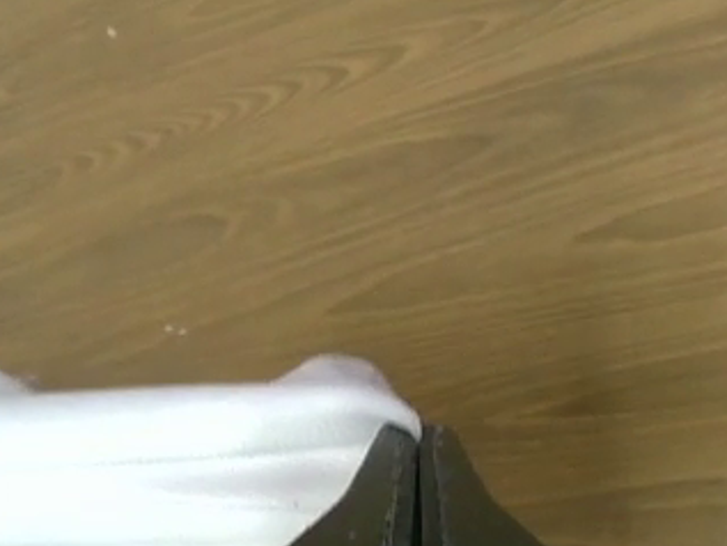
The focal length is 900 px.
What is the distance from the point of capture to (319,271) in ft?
1.67

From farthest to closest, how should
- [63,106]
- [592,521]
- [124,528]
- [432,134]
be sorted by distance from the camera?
[63,106] > [432,134] > [592,521] > [124,528]

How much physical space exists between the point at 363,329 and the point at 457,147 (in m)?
0.11

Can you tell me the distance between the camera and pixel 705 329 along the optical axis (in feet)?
1.34

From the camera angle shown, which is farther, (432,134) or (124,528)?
(432,134)

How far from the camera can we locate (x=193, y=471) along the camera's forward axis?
0.19 m

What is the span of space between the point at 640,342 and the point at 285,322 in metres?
0.20

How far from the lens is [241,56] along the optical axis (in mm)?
581

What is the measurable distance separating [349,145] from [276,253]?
7.5cm

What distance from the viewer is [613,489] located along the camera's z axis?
40.2 cm

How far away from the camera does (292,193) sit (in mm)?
532

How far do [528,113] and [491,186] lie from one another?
0.04 meters

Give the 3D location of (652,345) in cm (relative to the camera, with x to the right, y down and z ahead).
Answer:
(13.5, 3.3, 41.7)

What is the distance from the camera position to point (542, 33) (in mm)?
500

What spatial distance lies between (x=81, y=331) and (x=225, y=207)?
0.12m

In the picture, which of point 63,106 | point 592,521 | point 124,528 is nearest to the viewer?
point 124,528

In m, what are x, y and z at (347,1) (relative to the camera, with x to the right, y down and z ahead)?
(-0.011, -0.165, 0.561)

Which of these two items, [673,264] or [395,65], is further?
[395,65]

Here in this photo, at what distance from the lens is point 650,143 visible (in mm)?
454

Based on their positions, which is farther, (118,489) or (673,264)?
(673,264)

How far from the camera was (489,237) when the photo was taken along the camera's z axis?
0.47 metres

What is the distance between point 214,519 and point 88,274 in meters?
0.42

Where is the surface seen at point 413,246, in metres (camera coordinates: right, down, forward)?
(0.025, -0.015, 0.490)
